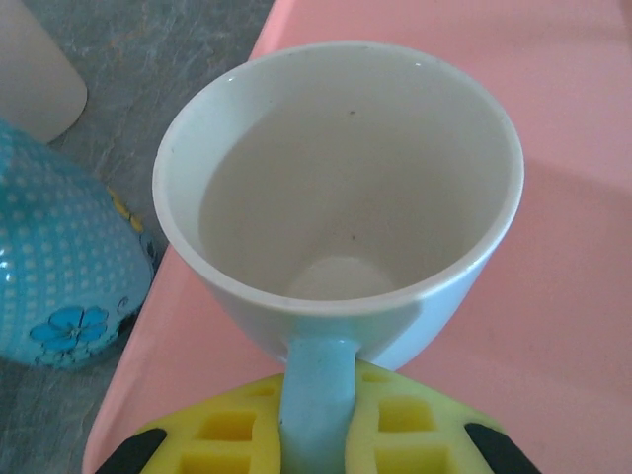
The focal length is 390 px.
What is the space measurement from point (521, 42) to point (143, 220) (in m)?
0.27

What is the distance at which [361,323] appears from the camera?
2.71 inches

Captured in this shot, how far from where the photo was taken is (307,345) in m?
0.07

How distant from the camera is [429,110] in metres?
0.11

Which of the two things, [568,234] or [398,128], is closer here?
[398,128]

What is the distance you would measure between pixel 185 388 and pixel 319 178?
0.352 feet

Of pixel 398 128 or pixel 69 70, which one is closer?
pixel 398 128

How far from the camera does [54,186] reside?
5.13 inches

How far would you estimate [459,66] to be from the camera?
0.25m

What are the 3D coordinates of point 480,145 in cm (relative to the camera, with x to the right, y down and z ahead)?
(4.2, -2.3, 9.5)

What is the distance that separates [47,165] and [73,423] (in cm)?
11.1

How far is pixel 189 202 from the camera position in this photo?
0.322 feet

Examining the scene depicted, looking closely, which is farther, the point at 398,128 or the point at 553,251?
the point at 553,251

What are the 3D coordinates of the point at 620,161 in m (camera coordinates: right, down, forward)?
(0.167, -0.041, 0.208)

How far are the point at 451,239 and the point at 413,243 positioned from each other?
2.3 centimetres

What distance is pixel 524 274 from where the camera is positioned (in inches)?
7.17

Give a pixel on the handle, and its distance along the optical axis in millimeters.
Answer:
(318, 395), 67 millimeters

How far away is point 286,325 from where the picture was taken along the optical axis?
7.2 cm
